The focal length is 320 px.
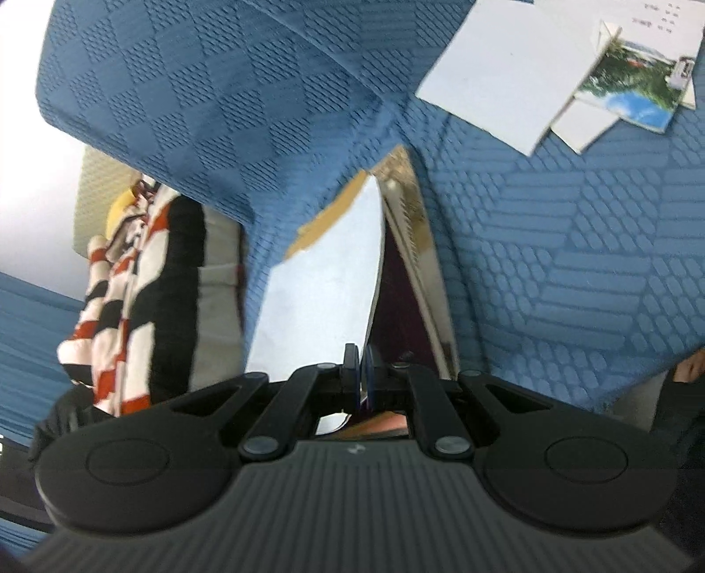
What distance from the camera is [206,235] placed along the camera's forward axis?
52.4 cm

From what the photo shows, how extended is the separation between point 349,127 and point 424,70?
5.07 inches

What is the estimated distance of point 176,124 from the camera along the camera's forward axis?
39.9 centimetres

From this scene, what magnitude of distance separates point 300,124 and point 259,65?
0.105 metres

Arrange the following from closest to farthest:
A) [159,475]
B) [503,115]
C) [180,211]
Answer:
[159,475] < [503,115] < [180,211]

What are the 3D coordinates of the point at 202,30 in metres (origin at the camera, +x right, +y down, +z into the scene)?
(-0.188, -0.289, 0.283)

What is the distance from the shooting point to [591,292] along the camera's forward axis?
15.3 cm

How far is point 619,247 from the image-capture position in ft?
0.474

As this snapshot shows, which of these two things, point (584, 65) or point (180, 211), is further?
point (180, 211)

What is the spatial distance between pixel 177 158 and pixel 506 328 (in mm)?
503

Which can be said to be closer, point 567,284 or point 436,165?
point 567,284

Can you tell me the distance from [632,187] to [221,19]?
428mm

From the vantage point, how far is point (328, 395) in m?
0.089

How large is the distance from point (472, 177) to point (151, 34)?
0.422m

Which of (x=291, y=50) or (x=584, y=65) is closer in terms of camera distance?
(x=584, y=65)

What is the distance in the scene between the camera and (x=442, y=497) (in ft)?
0.136

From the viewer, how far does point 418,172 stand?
0.296 m

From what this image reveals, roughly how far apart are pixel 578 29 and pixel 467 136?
0.163 meters

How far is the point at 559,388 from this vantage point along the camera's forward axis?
15.0 centimetres

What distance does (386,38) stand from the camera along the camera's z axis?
11.47 inches

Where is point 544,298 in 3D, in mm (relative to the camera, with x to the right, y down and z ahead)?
(113, 17, 176)

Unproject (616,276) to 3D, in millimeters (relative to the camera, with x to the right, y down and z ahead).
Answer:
(145, 3, 142)

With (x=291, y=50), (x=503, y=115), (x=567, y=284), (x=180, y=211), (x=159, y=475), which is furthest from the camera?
(x=180, y=211)
